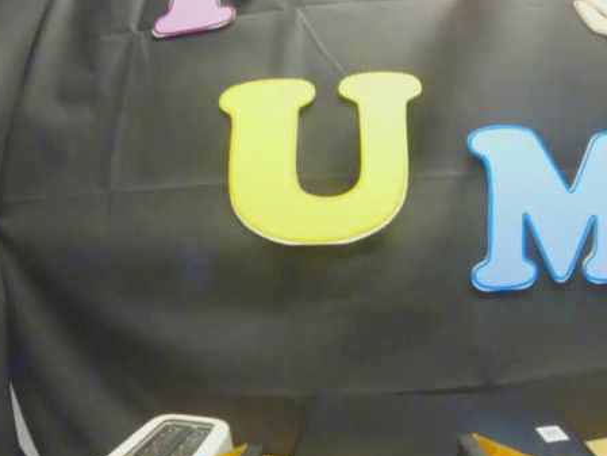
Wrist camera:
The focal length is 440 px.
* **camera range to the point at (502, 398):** 21 inches
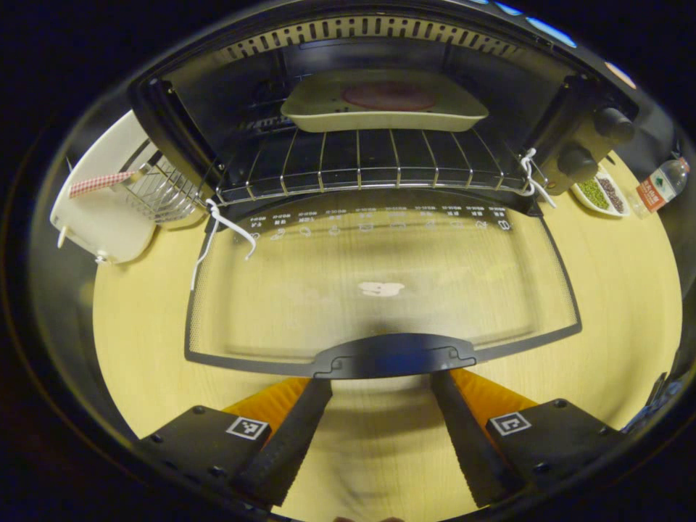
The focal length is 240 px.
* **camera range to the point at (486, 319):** 6 inches
